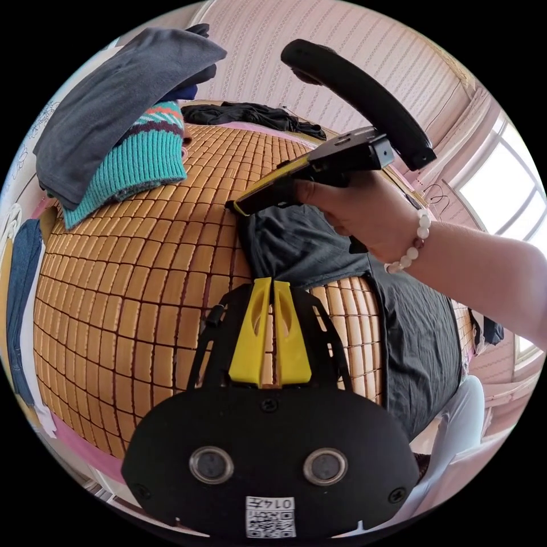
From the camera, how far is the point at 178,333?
0.468 ft

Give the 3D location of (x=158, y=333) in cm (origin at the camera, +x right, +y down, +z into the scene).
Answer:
(-12.1, 5.6, 13.6)

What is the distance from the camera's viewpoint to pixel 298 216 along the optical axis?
273 mm

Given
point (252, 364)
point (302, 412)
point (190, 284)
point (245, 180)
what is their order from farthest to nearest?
point (245, 180), point (190, 284), point (252, 364), point (302, 412)

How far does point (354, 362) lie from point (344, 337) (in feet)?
0.128

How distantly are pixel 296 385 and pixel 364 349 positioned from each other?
19.2 centimetres

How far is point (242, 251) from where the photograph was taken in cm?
20.9

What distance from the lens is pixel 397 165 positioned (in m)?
1.393

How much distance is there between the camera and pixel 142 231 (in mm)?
177

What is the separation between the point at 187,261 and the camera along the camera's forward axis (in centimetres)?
18.0

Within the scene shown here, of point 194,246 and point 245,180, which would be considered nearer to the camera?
point 194,246

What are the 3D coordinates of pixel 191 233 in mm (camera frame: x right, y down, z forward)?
(-114, -62, 199)

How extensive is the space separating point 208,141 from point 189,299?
484 mm

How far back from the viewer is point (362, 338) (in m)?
0.203

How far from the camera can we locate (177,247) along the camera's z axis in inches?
7.29

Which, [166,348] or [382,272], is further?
[382,272]

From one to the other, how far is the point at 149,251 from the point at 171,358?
0.136 m

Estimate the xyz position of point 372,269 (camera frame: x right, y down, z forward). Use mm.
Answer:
(193, -19, 281)

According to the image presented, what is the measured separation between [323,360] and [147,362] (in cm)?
16.8

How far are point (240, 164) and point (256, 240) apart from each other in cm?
24.0

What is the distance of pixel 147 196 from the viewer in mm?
205

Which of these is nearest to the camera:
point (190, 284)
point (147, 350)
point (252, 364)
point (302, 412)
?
point (302, 412)
